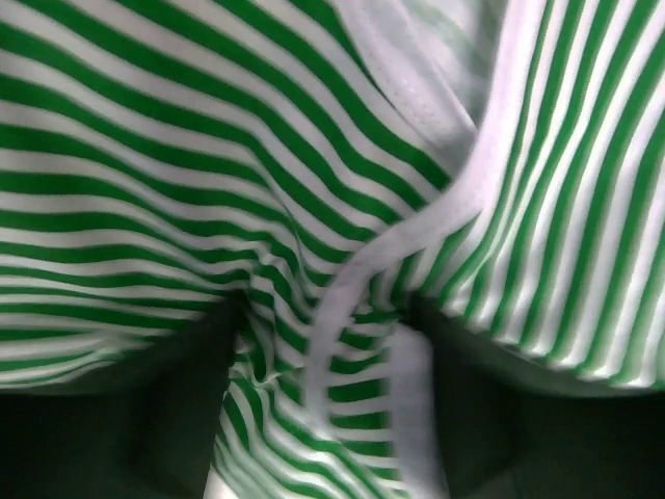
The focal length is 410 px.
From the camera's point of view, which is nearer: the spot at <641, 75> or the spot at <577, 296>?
the spot at <641, 75>

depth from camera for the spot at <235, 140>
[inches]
4.2in

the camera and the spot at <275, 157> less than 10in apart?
yes

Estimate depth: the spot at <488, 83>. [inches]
3.9in

